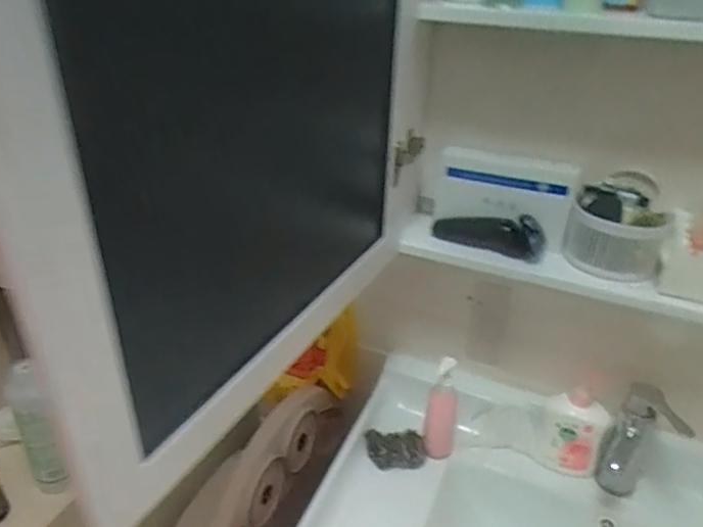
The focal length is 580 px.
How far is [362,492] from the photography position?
87.4 cm

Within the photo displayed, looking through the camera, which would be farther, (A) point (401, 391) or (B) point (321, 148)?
(A) point (401, 391)

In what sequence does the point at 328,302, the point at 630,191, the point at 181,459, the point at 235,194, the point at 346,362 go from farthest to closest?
the point at 346,362
the point at 630,191
the point at 328,302
the point at 235,194
the point at 181,459

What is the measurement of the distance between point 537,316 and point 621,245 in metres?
0.216

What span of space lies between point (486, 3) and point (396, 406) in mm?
649

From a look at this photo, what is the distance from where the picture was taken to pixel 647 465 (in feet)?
2.970

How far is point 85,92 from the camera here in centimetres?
33.1

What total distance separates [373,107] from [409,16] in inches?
4.65

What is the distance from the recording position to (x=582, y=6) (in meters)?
0.661

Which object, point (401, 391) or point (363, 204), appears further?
point (401, 391)

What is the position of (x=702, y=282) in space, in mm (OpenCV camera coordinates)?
(422, 23, 716)

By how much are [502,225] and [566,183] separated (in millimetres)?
99

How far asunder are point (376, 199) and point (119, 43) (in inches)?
21.61

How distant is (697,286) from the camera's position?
0.721 meters

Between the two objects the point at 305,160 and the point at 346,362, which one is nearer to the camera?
the point at 305,160

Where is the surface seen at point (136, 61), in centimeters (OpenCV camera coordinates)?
(-10.4, -9.8, 27.4)

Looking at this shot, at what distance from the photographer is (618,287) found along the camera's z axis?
78.1 centimetres

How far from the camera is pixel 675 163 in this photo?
82.3cm

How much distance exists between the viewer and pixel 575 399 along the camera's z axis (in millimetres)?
909

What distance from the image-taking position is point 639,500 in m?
0.902

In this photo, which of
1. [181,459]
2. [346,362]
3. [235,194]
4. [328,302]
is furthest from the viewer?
[346,362]

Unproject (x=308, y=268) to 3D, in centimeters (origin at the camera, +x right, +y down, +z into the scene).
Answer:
(-6.2, 0.6, 81.0)

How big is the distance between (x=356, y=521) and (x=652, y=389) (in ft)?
1.507
